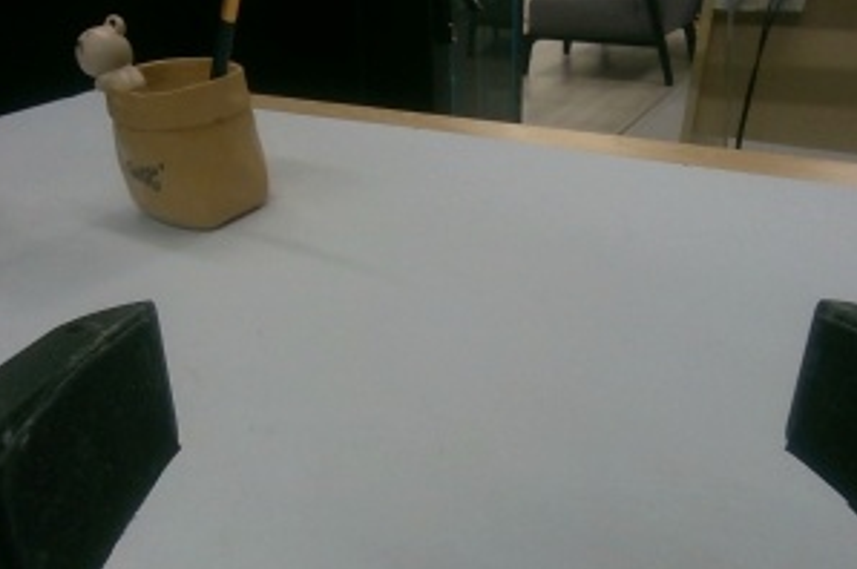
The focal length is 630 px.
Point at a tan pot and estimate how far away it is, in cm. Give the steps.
Pixel: (188, 147)
Endpoints: (118, 158), (253, 130)
Apparent size = √((253 - 118)² + (158 - 130)²) = 138 px
Real size ≈ 7.6 cm
Depth = focal length × real size / apparent size = 630 × 7.6 / 138 = 34.7 cm
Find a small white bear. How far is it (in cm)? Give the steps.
Pixel: (104, 50)
Endpoints: (82, 66), (131, 49)
Apparent size = √((131 - 82)² + (66 - 49)²) = 52 px
Real size ≈ 2.6 cm
Depth = focal length × real size / apparent size = 630 × 2.6 / 52 = 31.5 cm
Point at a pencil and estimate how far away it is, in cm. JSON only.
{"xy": [222, 47], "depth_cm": 31.5}
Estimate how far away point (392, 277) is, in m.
0.300
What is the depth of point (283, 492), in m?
0.195
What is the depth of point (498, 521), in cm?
18.1
